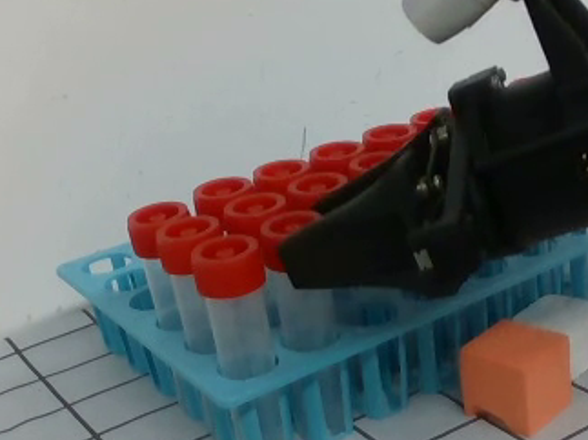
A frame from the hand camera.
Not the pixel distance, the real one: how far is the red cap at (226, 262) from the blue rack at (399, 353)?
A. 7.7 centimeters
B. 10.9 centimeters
B. 10.9 centimeters
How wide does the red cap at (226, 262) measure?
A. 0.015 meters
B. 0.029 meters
B. 0.029 meters
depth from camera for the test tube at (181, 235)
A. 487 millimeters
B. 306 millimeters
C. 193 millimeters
A. 487 millimeters
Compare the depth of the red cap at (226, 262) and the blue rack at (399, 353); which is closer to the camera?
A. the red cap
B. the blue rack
A. the red cap
